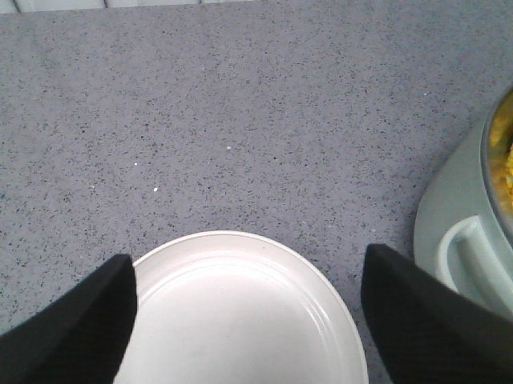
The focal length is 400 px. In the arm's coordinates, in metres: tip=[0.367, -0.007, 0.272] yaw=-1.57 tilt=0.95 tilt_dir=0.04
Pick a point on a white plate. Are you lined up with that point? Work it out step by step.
White plate: pixel (236, 310)
Spot straight below the gripper: (252, 366)
Error right in the picture ≈ -0.012 m
Error up in the picture ≈ 0.039 m
Picture right, in the arm's axes = (cos(yaw), sin(yaw)) = (cos(-1.57), sin(-1.57)) = (0.001, -1.000)
Picture up, in the arm's axes = (-sin(yaw), cos(yaw)) = (1.000, 0.001)
Move = error right * picture right + error up * picture up = -0.012 * (0.001, -1.000) + 0.039 * (1.000, 0.001) = (0.039, 0.012) m
New position = tip + move = (0.367, -0.007) + (0.039, 0.012) = (0.406, 0.005) m
Length of the move = sqrt(0.039^2 + 0.012^2) = 0.041 m
Lined up (within 0.02 m)? 0.041 >= 0.02, so no
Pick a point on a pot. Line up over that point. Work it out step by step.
Pot: pixel (463, 222)
Spot straight below the gripper: (252, 366)
Error right in the picture ≈ 0.117 m
Error up in the picture ≈ 0.057 m
Picture right, in the arm's axes = (cos(yaw), sin(yaw)) = (cos(-1.57), sin(-1.57)) = (0.001, -1.000)
Picture up, in the arm's axes = (-sin(yaw), cos(yaw)) = (1.000, 0.001)
Move = error right * picture right + error up * picture up = 0.117 * (0.001, -1.000) + 0.057 * (1.000, 0.001) = (0.057, -0.117) m
New position = tip + move = (0.367, -0.007) + (0.057, -0.117) = (0.424, -0.124) m
Length of the move = sqrt(0.057^2 + (-0.117)^2) = 0.130 m
Lined up to begin with (within 0.02 m)? 0.130 >= 0.02, so no
